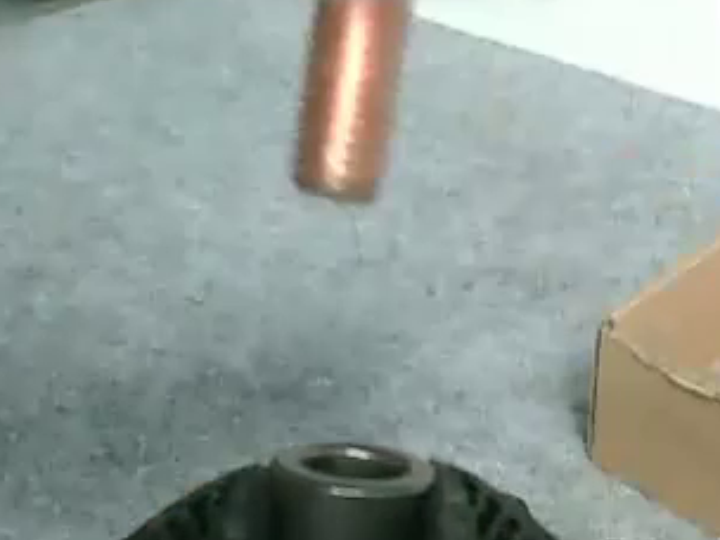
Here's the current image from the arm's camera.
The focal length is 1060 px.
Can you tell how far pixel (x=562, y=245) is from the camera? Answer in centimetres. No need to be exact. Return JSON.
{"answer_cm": 42}
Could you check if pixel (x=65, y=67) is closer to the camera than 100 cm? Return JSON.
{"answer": true}
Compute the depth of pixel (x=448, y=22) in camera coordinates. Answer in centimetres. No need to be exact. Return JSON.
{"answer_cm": 66}
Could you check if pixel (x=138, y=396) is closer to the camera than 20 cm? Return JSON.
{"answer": false}
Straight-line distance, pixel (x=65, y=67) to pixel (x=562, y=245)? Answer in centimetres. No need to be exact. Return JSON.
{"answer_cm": 33}
